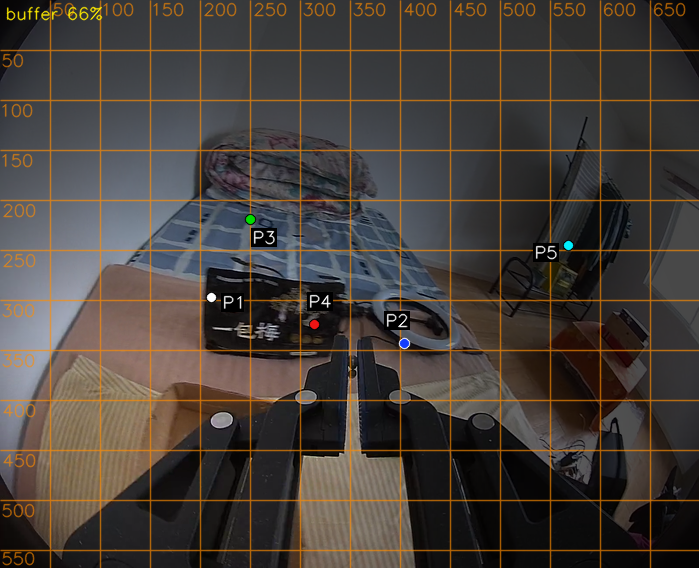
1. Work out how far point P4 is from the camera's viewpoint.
453 mm
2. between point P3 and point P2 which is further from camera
point P3
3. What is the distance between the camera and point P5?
1666 mm
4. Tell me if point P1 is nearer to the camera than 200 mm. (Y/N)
N
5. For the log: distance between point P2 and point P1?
410 mm
